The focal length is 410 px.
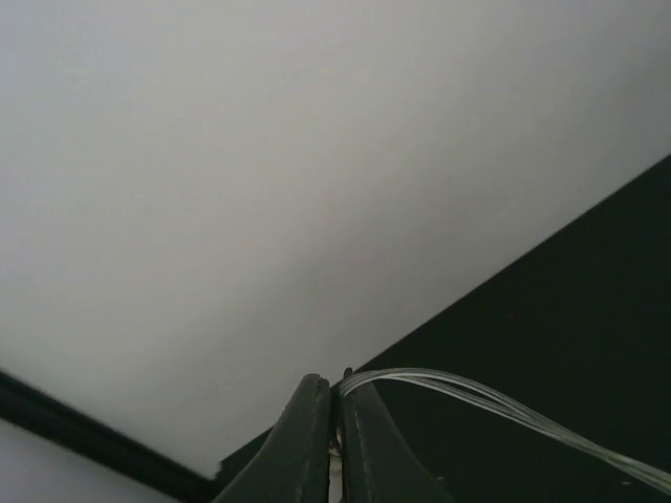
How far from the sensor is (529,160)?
49.1cm

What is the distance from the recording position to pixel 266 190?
0.42 meters

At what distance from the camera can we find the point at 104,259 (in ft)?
1.32

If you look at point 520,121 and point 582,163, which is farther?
point 582,163

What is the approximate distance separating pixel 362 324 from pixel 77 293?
32.7cm

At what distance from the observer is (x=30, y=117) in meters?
0.33

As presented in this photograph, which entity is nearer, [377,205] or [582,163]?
[377,205]

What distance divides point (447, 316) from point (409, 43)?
34.3cm

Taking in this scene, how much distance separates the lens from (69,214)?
373 mm

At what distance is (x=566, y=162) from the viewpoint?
0.51 m

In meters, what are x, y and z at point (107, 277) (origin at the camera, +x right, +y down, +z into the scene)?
(-0.231, 0.023, 0.411)

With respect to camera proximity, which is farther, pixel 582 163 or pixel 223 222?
pixel 582 163

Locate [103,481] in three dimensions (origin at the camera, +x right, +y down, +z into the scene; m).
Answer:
(-0.278, 0.270, 0.483)

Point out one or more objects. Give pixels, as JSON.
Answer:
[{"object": "clear strand", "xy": [503, 409]}]

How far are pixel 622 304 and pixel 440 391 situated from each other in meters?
0.22

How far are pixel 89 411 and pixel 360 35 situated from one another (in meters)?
0.51

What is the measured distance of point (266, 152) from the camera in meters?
0.40

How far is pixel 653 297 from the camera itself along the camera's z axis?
43.6 centimetres
